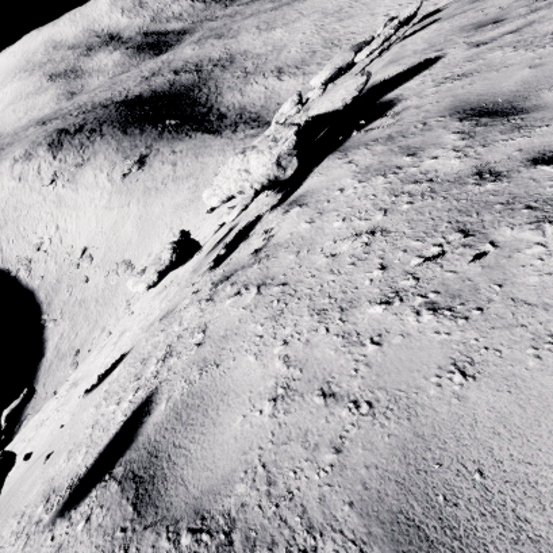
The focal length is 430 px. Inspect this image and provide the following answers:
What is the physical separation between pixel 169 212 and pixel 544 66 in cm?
4351

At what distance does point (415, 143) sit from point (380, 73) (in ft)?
14.2

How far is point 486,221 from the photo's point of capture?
264 cm

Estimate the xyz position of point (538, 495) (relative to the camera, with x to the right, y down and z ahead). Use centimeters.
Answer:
(76, 63, 145)

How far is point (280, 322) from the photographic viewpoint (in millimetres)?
2787

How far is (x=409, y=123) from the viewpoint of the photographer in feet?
15.5

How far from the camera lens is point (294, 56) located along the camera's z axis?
7304cm

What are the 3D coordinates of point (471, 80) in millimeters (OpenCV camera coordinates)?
(2213, -2267, 4909)

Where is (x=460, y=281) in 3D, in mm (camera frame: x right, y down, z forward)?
(926, 8, 2330)

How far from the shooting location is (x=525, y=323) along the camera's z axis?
76.8 inches

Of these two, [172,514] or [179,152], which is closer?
[172,514]

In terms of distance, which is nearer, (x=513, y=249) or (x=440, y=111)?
(x=513, y=249)

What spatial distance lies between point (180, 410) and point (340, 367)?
3.16 ft

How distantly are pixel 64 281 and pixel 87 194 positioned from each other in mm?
13291

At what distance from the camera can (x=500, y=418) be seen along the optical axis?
168 centimetres

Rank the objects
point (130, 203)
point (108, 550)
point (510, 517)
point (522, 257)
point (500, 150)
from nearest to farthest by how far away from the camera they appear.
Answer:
point (510, 517) → point (108, 550) → point (522, 257) → point (500, 150) → point (130, 203)

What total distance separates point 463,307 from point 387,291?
0.45 meters

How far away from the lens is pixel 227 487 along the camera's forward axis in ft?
6.49

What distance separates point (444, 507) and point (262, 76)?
7837 cm

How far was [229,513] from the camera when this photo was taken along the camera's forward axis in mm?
1877

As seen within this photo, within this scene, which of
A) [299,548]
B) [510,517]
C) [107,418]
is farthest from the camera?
[107,418]

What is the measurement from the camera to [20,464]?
512cm

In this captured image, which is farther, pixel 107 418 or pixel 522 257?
pixel 107 418
